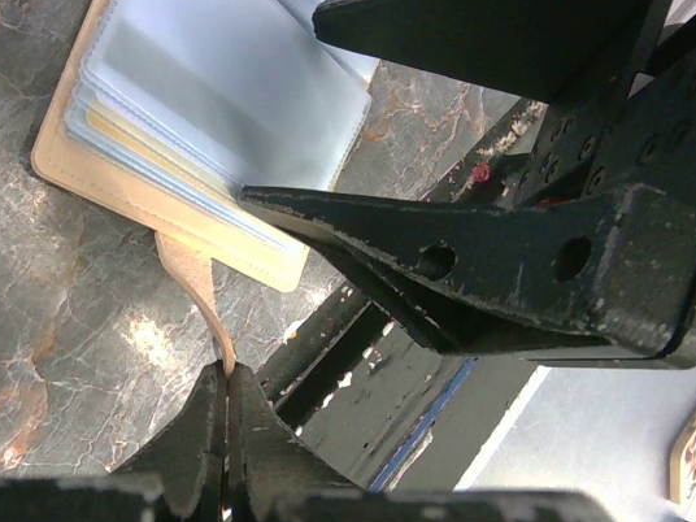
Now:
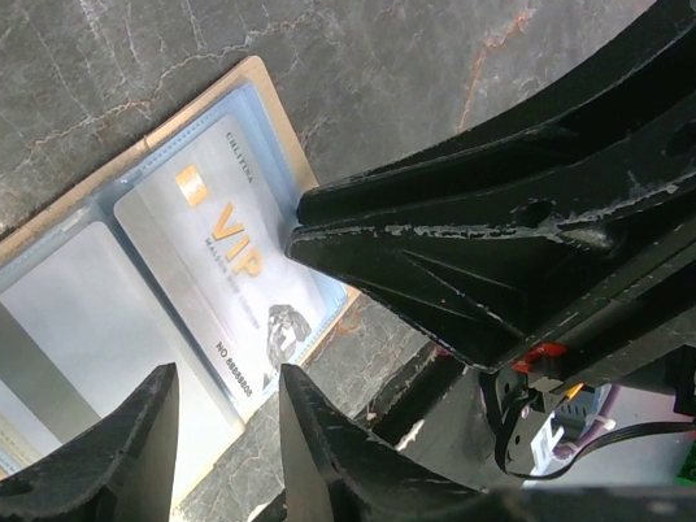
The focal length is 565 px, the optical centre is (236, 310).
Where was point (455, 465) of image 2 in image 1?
hidden
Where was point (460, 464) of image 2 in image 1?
hidden
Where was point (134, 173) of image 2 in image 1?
out of view
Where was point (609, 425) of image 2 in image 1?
hidden
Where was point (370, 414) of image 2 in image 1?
hidden
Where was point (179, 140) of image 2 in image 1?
out of view
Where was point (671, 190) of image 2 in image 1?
moved
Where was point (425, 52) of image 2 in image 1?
out of view
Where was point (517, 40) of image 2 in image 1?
out of view
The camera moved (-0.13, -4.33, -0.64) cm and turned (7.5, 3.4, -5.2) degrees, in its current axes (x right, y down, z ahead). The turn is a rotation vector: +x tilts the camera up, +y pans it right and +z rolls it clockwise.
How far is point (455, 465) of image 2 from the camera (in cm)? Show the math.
In image 1: hidden, so can't triangulate
Estimated depth ≈ 30.8 cm
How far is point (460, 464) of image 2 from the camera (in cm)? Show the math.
In image 1: hidden, so can't triangulate
Estimated depth ≈ 31.2 cm
